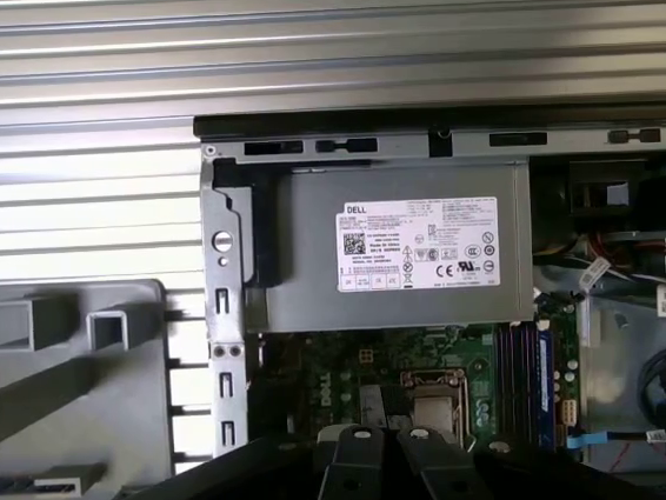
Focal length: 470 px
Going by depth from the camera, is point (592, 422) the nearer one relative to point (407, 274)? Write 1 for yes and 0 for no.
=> 0
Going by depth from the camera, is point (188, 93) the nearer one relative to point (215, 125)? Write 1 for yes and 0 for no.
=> 0
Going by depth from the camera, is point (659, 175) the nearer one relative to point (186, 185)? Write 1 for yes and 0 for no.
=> 1
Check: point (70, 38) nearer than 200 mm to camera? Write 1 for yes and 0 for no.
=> 0
